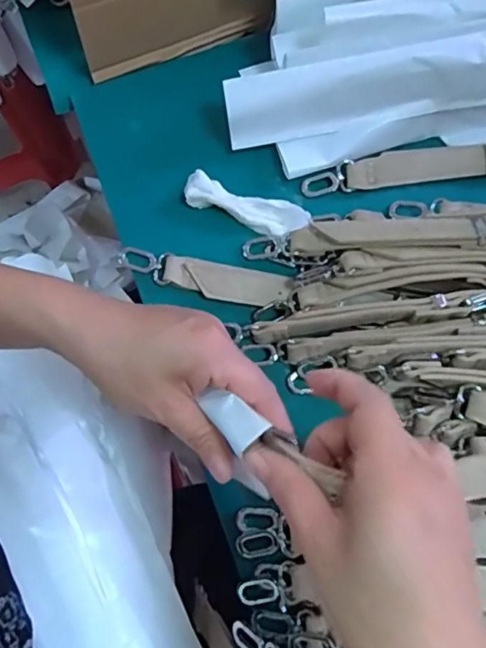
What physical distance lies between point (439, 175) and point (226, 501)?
0.305m

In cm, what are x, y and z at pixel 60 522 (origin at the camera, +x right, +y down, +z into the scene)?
(-12.2, 12.9, 37.0)

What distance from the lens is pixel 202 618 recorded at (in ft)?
1.546

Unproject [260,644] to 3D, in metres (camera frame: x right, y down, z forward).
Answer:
(0.010, 0.210, 0.390)

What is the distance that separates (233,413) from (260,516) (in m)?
0.143

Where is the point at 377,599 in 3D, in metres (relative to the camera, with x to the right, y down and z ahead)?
(0.048, 0.099, 0.217)

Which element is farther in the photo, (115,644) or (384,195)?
(384,195)

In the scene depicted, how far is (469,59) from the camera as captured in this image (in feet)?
1.303

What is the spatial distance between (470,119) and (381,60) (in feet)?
0.342

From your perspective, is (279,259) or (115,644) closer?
(115,644)

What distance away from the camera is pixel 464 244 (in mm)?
389

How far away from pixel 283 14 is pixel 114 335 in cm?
28.4

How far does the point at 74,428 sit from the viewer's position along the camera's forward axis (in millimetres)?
438

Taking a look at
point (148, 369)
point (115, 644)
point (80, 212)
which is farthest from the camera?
point (80, 212)

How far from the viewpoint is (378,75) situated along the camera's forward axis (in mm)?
402

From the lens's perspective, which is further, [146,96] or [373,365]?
[146,96]

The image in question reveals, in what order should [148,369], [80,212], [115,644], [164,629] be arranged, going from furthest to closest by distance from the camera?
1. [80,212]
2. [164,629]
3. [115,644]
4. [148,369]

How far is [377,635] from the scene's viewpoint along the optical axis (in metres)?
0.214

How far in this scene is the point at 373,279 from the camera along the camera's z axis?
0.392 m

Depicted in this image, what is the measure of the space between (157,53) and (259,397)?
31.8 cm

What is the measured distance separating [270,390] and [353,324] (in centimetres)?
13.1

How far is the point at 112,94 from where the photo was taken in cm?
44.5

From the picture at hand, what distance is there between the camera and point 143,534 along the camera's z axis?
0.443 meters
